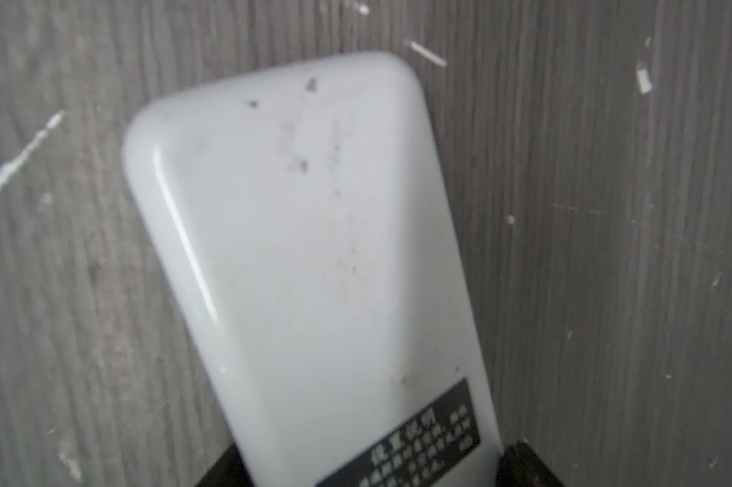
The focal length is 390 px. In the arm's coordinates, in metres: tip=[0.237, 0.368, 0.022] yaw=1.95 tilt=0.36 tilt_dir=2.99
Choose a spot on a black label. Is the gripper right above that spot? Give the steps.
Black label: at (399, 466)
Going straight down, the gripper lands at: (377, 464)
Gap right in the image ≈ 0.002 m
Gap up in the image ≈ 0.012 m
Image right, in the arm's axes = (cos(yaw), sin(yaw)) = (cos(1.95), sin(1.95)) = (-0.370, 0.929)
Image up, in the arm's axes = (-sin(yaw), cos(yaw)) = (-0.929, -0.370)
Move = gap right · image right + gap up · image up = 0.002 · (-0.370, 0.929) + 0.012 · (-0.929, -0.370) = (-0.012, -0.003) m
New position = tip + move = (0.237, 0.368) + (-0.012, -0.003) = (0.225, 0.365) m
Length of the move = √((-0.012)² + (-0.003)²) = 0.012 m
Lined up (within 0.02 m)? 0.012 < 0.02, so yes
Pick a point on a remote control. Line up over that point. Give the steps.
Remote control: at (317, 260)
Going straight down, the gripper lands at: (377, 464)
Gap right in the image ≈ -0.013 m
Gap up in the image ≈ 0.050 m
Image right, in the arm's axes = (cos(yaw), sin(yaw)) = (cos(1.95), sin(1.95)) = (-0.370, 0.929)
Image up, in the arm's axes = (-sin(yaw), cos(yaw)) = (-0.929, -0.370)
Move = gap right · image right + gap up · image up = -0.013 · (-0.370, 0.929) + 0.050 · (-0.929, -0.370) = (-0.042, -0.031) m
New position = tip + move = (0.237, 0.368) + (-0.042, -0.031) = (0.195, 0.337) m
Length of the move = √((-0.042)² + (-0.031)²) = 0.052 m
Lined up to begin with (within 0.02 m)? 0.052 ≥ 0.02, so no
